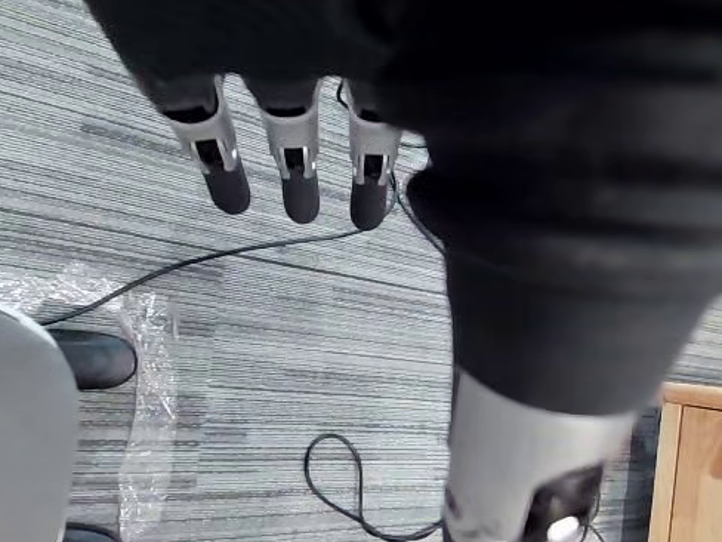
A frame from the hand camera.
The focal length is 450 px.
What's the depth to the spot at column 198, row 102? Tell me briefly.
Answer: 0.12 m.
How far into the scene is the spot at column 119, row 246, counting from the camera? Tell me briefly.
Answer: The spot at column 119, row 246 sits about 0.56 m away.
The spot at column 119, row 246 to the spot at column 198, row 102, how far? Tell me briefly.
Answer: They're about 0.51 m apart.
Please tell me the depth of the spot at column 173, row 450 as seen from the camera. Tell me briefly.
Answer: I'd say 0.55 m.
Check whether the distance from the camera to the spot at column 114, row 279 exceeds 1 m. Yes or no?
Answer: No.
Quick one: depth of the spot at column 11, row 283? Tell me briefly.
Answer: It's 0.51 m away.
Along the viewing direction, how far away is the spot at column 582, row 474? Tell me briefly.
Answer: Somewhere near 0.06 m.
